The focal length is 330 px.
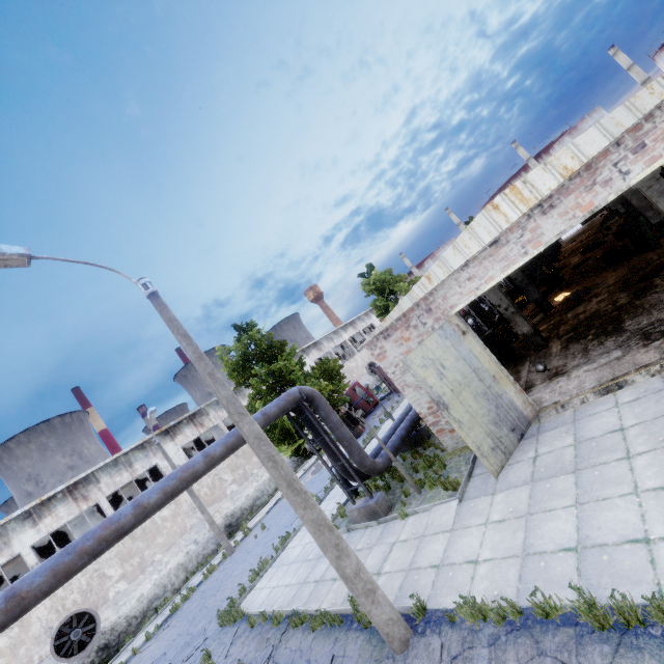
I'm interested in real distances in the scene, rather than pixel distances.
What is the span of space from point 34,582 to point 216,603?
1202cm

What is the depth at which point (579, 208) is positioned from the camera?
7.96 meters

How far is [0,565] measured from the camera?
60.5 ft

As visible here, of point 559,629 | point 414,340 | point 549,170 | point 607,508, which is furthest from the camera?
point 414,340

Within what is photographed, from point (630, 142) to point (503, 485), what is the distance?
828 centimetres

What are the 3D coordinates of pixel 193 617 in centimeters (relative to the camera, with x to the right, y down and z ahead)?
(-651, 1343, 1559)

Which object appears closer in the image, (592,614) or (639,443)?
(592,614)

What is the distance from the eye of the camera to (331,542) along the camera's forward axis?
638 centimetres

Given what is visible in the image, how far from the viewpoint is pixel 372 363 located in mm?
46781

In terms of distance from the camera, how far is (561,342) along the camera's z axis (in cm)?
1362

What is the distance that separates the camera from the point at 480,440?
8.84m

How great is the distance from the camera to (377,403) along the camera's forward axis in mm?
33219

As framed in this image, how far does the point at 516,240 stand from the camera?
888 cm

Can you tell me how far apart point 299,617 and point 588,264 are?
26.2 m

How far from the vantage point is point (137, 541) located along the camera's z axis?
875 inches

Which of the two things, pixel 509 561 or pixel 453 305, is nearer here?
pixel 509 561

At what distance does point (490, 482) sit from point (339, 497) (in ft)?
30.4

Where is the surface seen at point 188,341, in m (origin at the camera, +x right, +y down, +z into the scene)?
(-3.03, 0.21, 7.01)

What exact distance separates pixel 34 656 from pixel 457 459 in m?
24.3

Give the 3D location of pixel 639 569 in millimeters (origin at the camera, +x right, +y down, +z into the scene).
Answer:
(4296, 3311, 4637)

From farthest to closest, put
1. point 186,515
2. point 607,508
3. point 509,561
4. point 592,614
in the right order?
1. point 186,515
2. point 509,561
3. point 607,508
4. point 592,614

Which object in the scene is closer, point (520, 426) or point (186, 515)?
point (520, 426)

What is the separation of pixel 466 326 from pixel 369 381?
1381 inches
